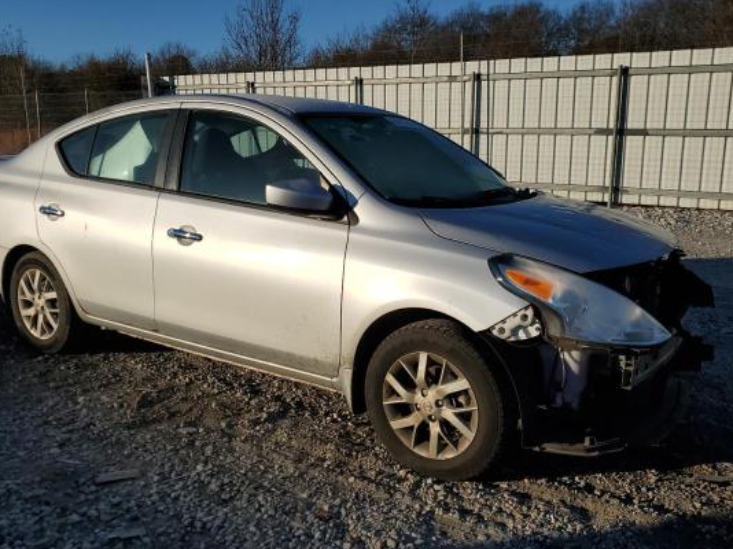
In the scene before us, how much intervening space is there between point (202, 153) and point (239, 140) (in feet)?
0.81

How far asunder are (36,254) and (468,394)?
316cm

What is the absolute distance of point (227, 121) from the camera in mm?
4107

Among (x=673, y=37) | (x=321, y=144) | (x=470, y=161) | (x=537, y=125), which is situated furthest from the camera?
(x=673, y=37)

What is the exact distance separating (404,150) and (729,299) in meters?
3.81

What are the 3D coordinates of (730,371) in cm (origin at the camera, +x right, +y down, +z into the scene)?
(235, 62, 462)

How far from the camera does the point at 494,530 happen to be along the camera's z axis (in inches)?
114

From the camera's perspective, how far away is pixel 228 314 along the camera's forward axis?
3.80m

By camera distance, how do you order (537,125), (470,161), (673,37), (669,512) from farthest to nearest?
1. (673,37)
2. (537,125)
3. (470,161)
4. (669,512)

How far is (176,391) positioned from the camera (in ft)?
14.3

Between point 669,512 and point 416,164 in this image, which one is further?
point 416,164

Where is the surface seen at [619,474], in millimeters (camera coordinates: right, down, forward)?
(1184, 933, 3350)

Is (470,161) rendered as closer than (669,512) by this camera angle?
No

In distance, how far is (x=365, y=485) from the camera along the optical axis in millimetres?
3263

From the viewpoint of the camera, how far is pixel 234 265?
373 centimetres

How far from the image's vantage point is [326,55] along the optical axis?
20882mm

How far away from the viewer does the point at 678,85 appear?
11.4 metres

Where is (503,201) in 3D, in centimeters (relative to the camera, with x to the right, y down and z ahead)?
(74, -40, 391)

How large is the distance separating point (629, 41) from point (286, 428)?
59.5ft

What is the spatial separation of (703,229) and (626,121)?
264cm

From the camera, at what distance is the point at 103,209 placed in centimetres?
434

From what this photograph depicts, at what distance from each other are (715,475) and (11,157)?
4.83 metres

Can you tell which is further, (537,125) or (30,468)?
(537,125)
